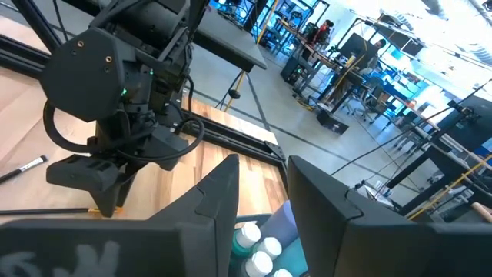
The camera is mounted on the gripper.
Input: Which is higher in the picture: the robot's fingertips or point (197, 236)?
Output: The robot's fingertips.
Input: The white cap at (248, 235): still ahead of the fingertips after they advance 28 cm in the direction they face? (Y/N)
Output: N.
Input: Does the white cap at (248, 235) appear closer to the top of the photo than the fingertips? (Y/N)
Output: N.
